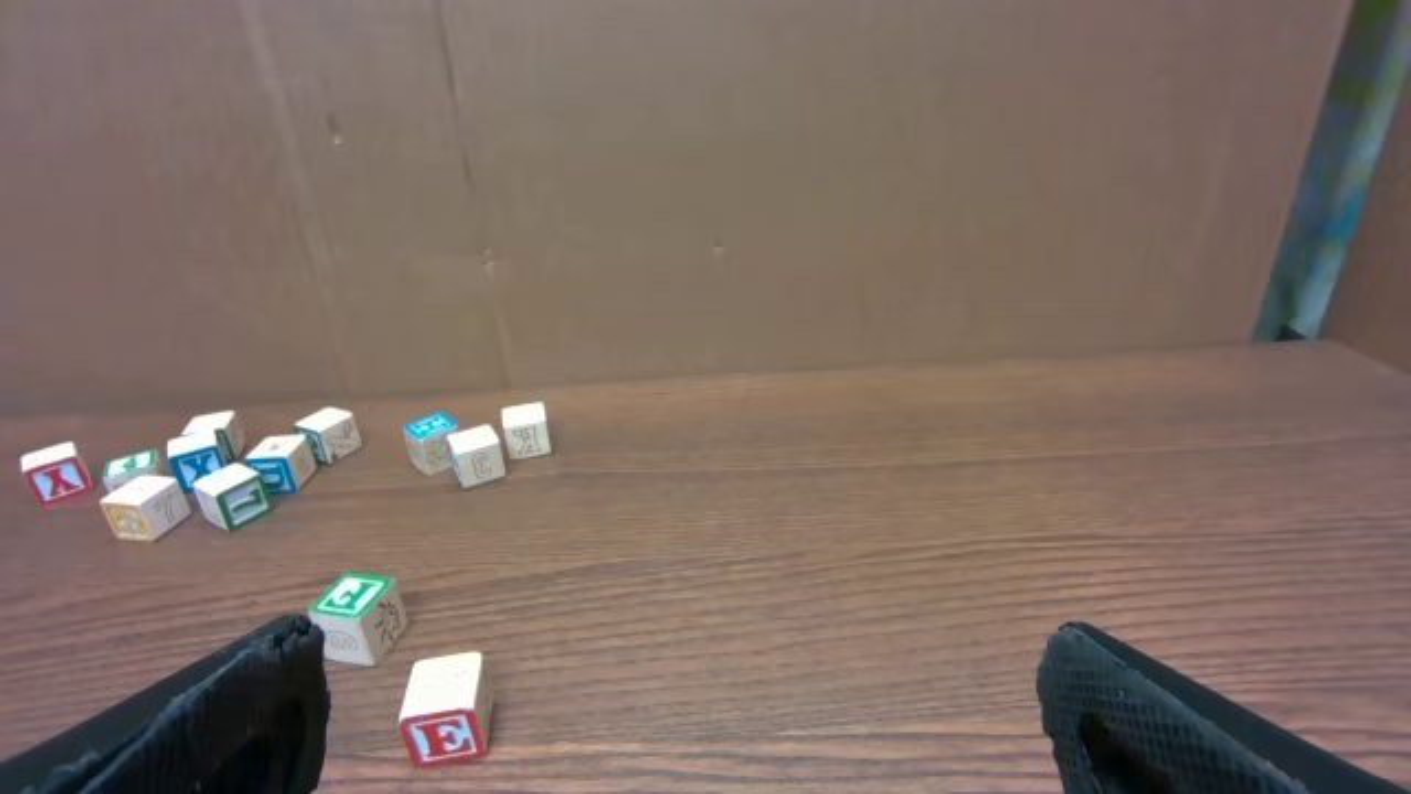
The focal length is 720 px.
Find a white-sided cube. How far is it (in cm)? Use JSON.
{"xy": [144, 508], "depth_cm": 44.5}
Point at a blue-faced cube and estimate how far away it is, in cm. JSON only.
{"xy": [281, 455], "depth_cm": 48.5}
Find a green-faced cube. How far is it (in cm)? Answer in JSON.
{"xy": [360, 616], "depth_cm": 33.6}
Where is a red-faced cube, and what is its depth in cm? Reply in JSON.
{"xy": [56, 473], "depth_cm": 50.3}
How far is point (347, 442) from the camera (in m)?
0.538
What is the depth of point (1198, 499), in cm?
42.6
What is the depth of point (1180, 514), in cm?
41.4
